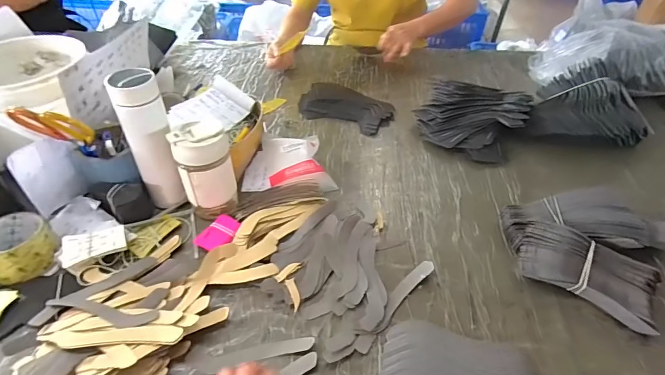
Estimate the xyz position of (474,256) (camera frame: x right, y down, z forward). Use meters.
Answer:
(0.219, 0.107, 0.587)

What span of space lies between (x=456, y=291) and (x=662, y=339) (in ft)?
0.829

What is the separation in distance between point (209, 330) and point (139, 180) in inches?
11.17

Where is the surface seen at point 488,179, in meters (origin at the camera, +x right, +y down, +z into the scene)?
(0.296, -0.016, 0.725)

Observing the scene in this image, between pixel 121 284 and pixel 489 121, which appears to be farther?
pixel 489 121

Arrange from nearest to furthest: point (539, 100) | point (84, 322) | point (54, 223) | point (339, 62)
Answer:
point (84, 322)
point (54, 223)
point (539, 100)
point (339, 62)

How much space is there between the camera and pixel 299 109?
89.7 cm

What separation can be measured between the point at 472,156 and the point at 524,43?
3.185 feet

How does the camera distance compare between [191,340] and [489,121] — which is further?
[489,121]

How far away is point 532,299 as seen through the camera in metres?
0.530

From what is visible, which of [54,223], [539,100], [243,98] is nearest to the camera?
[54,223]

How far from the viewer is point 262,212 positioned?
0.616 meters

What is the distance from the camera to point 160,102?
0.562 metres

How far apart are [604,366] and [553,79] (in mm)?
682

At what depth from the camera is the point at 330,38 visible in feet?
4.482

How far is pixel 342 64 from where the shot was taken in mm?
1080

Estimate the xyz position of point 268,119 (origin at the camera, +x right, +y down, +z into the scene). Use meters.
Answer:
(-0.145, -0.154, 0.868)

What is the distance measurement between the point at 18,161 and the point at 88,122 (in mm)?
140

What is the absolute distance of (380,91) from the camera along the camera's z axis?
0.979 metres

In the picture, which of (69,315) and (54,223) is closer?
(69,315)

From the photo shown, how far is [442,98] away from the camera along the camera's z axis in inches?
32.90

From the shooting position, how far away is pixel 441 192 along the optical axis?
69.6cm

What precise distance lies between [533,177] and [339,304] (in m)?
0.467
